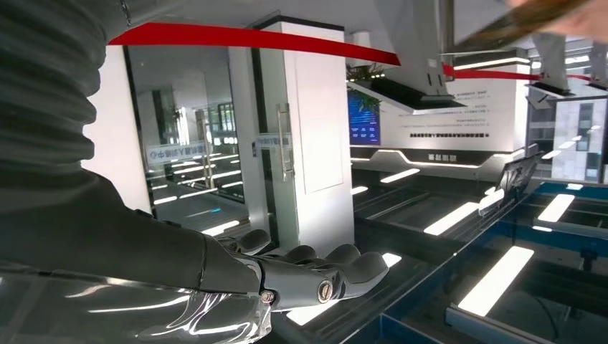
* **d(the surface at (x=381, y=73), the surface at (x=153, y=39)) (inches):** 35
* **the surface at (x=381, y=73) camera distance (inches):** 49
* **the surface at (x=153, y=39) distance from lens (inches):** 26
